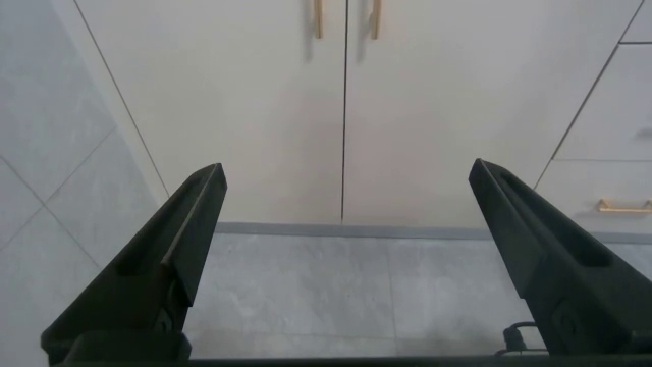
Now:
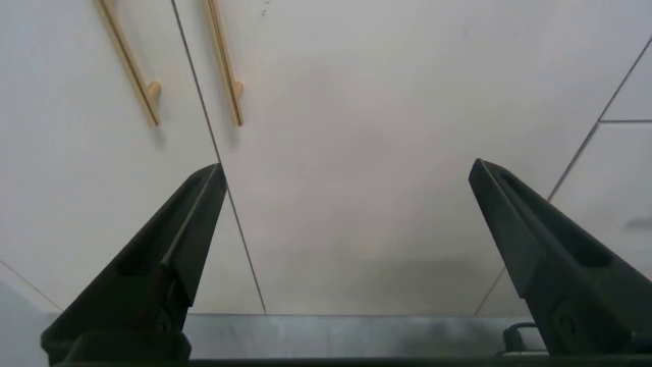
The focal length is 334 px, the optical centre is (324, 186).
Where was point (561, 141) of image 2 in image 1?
[591, 57]
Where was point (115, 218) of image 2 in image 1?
[261, 120]
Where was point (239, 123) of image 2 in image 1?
[375, 36]
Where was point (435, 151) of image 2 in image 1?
[504, 64]
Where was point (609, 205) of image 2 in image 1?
[622, 114]
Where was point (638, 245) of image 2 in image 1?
[643, 152]
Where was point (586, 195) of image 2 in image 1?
[606, 104]
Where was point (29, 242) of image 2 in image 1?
[186, 142]
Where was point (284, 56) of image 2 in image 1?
out of view
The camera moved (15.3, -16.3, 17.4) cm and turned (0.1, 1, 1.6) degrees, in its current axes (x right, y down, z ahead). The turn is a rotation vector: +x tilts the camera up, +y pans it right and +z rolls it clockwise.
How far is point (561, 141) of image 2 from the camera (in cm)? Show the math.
Same point in image 1: (591, 57)
Lens distortion: small
Without the rotation = (591, 57) rotated by (-0.1, -1, -1.6) degrees = (578, 52)
Shift in y = 52 - 141 = -89 px
Pixels from centre = 52 - 186 = -134 px
Depth = (focal length × move down - pixels from centre × move ahead) / shift = (334 × (-16.3) - (-134) × 17.4) / (-89) = (-5444.2 - (-2331.6)) / (-89) = -3112.6 / (-89) = 35.0 cm
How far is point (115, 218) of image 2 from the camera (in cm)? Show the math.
Same point in image 1: (261, 120)
Lens distortion: small
Without the rotation = (261, 120) rotated by (-0.1, -1, -1.6) degrees = (253, 122)
Shift in x = 253 - 115 = 138 px
Pixels from centre = 253 - 324 = -71 px
Depth = (focal length × move right - pixels from centre × move ahead) / shift = (334 × 15.3 - (-71) × 17.4) / 138 = (5110.2 - (-1235.4)) / 138 = 6345.6 / 138 = 46.0 cm
